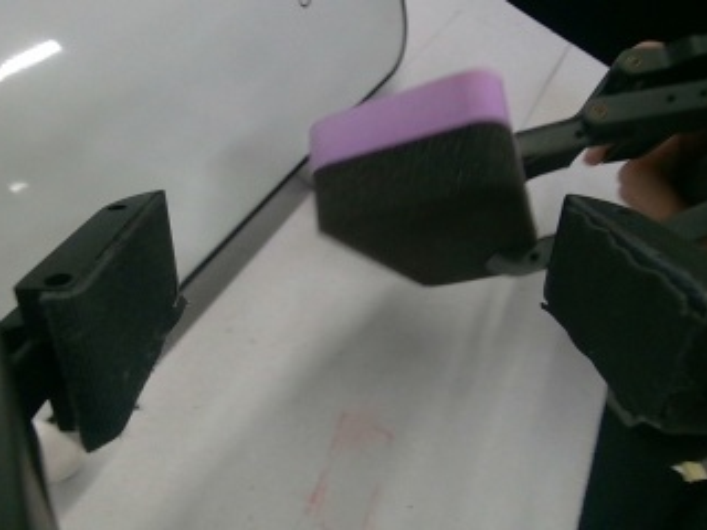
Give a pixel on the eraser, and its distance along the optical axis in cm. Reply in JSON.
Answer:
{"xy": [425, 199], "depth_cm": 13.6}

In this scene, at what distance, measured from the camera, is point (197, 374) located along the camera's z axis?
193 millimetres

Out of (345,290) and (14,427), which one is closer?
(14,427)

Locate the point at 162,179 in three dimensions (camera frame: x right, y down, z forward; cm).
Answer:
(-6.8, -3.0, 16.8)

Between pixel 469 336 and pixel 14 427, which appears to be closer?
pixel 14 427

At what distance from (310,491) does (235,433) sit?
37 mm

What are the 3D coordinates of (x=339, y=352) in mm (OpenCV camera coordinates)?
(-7, 40, 220)

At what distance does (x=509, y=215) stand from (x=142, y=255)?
101 mm

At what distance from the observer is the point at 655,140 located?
182mm

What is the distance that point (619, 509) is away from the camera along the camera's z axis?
0.735 feet

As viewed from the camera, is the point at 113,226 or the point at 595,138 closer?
the point at 113,226

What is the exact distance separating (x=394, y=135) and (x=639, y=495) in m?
0.210

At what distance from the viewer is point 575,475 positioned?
230mm

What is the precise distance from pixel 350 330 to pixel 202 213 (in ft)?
0.290

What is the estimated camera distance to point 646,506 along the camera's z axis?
8.91 inches

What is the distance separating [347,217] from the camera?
0.143 metres

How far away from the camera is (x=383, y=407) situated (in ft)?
0.703

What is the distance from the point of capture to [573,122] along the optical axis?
171 millimetres
